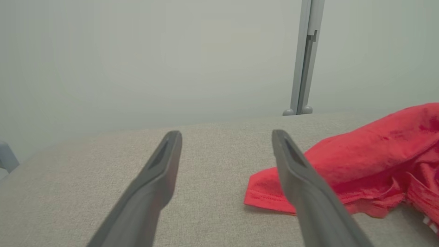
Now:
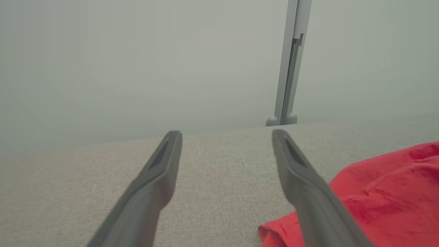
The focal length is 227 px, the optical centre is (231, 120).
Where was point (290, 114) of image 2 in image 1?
[305, 106]
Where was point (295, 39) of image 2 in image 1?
[309, 35]
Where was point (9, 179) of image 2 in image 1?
[71, 156]
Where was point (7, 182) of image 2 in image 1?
[71, 158]
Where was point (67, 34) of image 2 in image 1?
[107, 38]
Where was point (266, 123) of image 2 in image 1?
[282, 114]
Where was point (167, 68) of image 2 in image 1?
[192, 65]
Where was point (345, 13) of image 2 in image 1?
[358, 9]
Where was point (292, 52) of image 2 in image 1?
[307, 48]
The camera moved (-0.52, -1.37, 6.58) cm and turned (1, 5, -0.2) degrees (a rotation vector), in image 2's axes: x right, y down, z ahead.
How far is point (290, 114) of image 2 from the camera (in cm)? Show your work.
Match in image 1: (305, 106)
Lens distortion: small
With the camera's turn undone = (305, 106) rotated by (-1, -5, 0.2) degrees = (284, 110)
Parallax in x = 284 − 290 = -6 px, too small to triangulate
Depth ≈ 79.9 cm
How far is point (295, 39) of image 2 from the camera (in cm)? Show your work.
Match in image 1: (309, 35)
Lens distortion: small
With the camera's turn undone = (309, 35) rotated by (-1, -5, 0.2) degrees = (287, 42)
Parallax in x = 287 − 295 = -8 px, too small to triangulate
Depth ≈ 67.8 cm
